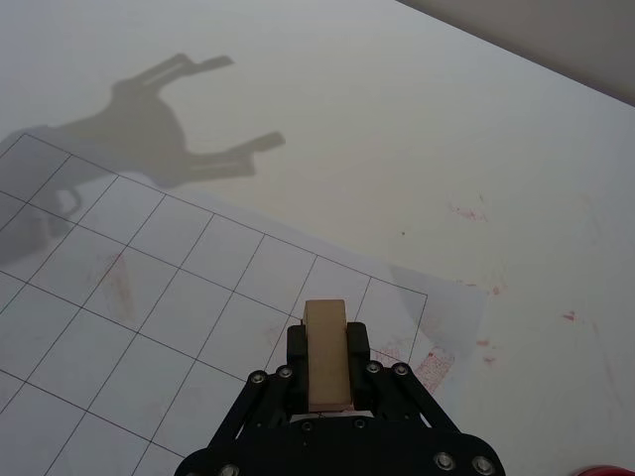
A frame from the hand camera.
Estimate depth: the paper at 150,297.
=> 19.1cm.
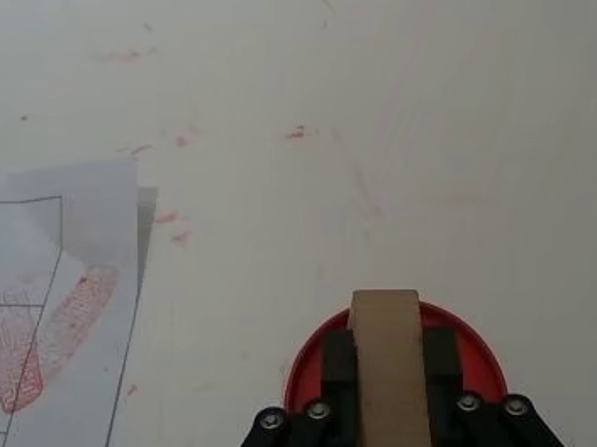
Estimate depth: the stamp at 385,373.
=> 16.3cm.
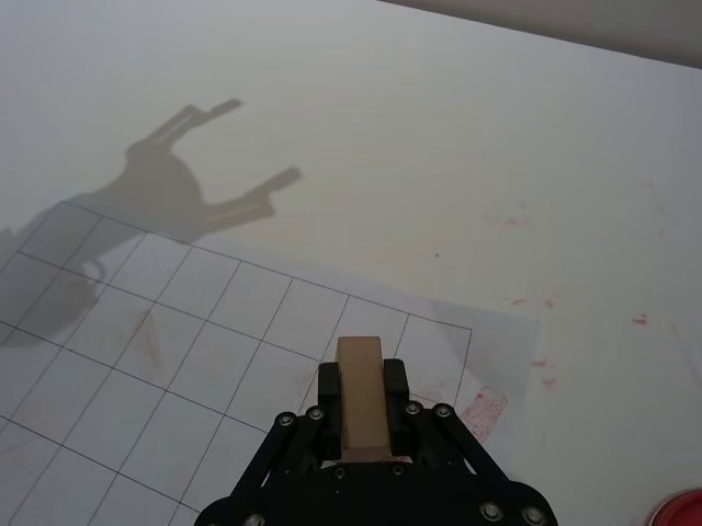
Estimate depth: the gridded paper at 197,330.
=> 22.4cm.
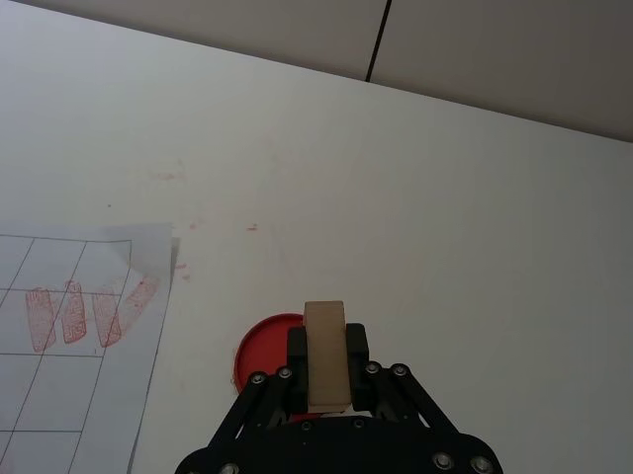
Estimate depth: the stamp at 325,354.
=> 16.1cm.
